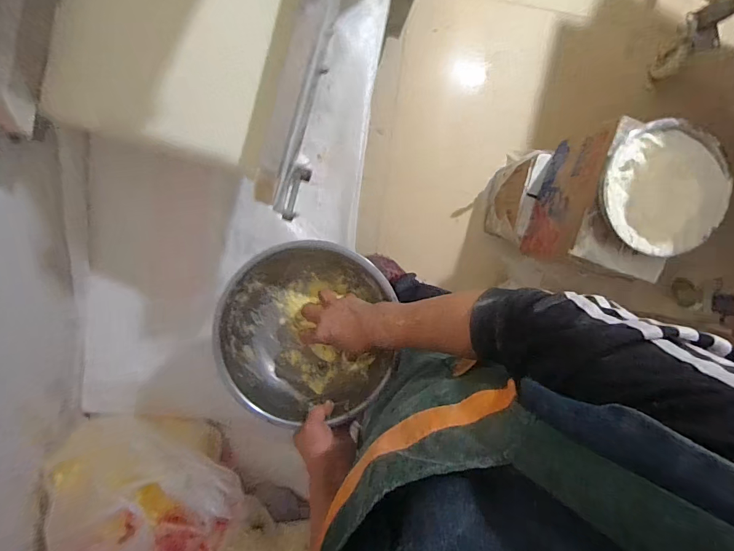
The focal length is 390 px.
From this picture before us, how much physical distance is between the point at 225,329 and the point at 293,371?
13.3cm

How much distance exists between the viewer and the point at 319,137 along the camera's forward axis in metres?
0.758

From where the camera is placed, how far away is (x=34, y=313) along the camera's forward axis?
65.5cm

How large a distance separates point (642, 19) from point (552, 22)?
0.256m

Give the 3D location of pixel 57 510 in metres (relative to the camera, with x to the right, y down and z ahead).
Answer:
(-0.555, 0.421, 0.694)

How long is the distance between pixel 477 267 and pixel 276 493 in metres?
0.867

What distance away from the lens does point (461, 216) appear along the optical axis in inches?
49.08

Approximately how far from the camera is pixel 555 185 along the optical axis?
99.0cm

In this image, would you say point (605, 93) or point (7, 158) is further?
point (605, 93)

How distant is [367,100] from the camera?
0.750 m

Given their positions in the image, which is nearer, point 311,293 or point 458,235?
point 311,293

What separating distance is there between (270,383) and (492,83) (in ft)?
3.660

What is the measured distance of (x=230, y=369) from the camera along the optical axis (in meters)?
0.565

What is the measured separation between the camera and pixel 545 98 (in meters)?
1.280

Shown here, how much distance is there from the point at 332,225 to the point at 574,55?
3.419 feet

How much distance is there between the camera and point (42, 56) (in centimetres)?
49.4

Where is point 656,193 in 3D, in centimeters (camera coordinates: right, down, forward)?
(57.8, -16.4, 77.4)

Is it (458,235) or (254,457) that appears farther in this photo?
(458,235)

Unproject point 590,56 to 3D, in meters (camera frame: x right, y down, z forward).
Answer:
(0.708, -0.693, 1.227)

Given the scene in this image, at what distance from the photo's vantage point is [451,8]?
1143 mm

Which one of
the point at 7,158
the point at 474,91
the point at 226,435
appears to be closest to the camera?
the point at 7,158

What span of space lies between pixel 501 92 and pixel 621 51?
387 millimetres

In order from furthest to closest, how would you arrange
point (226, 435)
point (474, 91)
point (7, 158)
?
1. point (474, 91)
2. point (226, 435)
3. point (7, 158)
